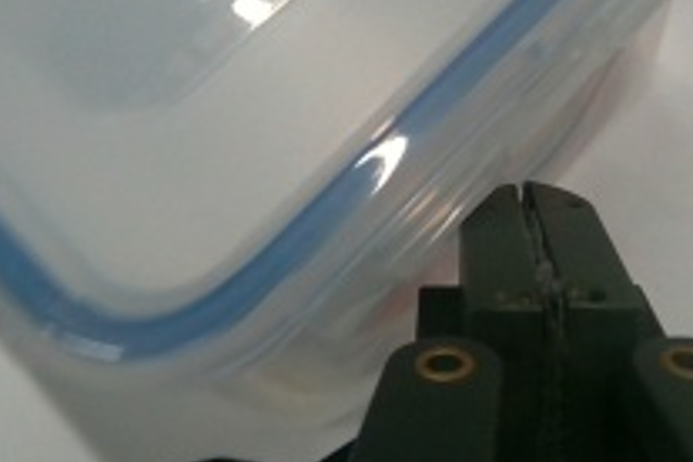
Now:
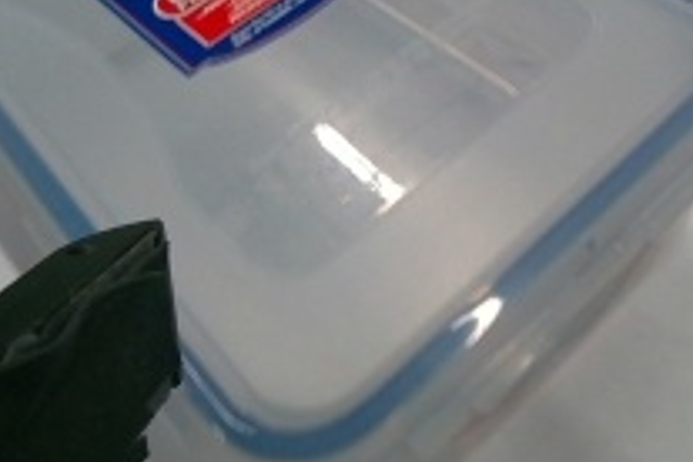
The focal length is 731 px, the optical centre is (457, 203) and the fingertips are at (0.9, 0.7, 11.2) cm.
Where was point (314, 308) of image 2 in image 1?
[169, 159]
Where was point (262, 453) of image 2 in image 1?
[106, 350]
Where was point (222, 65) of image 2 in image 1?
out of view
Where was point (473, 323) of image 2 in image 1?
[379, 159]
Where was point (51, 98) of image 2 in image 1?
out of view
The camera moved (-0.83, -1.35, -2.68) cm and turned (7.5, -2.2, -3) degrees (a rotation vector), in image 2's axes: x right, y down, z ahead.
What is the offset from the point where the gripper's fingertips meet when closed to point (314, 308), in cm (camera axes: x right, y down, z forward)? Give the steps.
In image 1: (169, 159)
Lens distortion: small
Without the rotation = (169, 159) rotated by (-7.5, 2.2, 3) degrees = (201, 241)
Disparity in x = 201 - 314 = -113 px
Pixels from centre = 201 - 457 = -256 px
Depth = (focal length * move right - pixels from centre * move ahead) / disparity = (731 * (-0.83) - (-256) * (-2.68)) / (-113) = (-606.73 - 686.08) / (-113) = -1292.81 / (-113) = 11.4 cm
Right of the camera = (x - centre x) * depth / focal length = (314 - 457) * 11.4 / 731 = -2.2 cm
Down from the camera = (y - centre y) * depth / focal length = (308 - 203) * 11.4 / 731 = 1.6 cm
Offset = (right, down, depth) - fingertips = (-2.2, 1.6, 11.4) - (0.9, 0.7, 11.2) = (-3.1, 0.9, 0.2) cm
If I closed now, would that point be between the fingertips? maybe
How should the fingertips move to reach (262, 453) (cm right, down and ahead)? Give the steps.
In image 1: (106, 350)
Lens distortion: small
Without the rotation = (106, 350) rotated by (-7.5, 2.2, 3) degrees = (119, 431)
Disparity in x = 119 - 262 = -143 px
Pixels from centre = 119 - 457 = -338 px
Depth = (focal length * move right - pixels from centre * move ahead) / disparity = (731 * (-0.83) - (-338) * (-2.68)) / (-143) = (-606.73 - 905.84) / (-143) = -1512.57 / (-143) = 10.6 cm
Right of the camera = (x - centre x) * depth / focal length = (262 - 457) * 10.6 / 731 = -2.8 cm
Down from the camera = (y - centre y) * depth / focal length = (453 - 203) * 10.6 / 731 = 3.6 cm
Offset = (right, down, depth) - fingertips = (-2.8, 3.6, 10.6) - (0.9, 0.7, 11.2) = (-3.7, 2.9, -0.6) cm
If I closed now, would that point be between the fingertips? no
